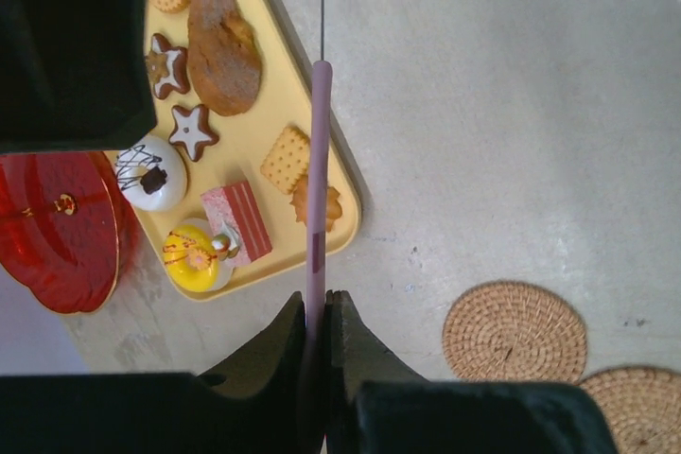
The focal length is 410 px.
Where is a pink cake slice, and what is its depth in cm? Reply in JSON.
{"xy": [228, 200], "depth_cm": 31.7}
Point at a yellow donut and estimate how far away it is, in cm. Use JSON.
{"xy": [195, 269], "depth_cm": 36.0}
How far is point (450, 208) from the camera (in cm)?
28.6
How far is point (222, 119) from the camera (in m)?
0.336
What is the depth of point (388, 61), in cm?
27.4
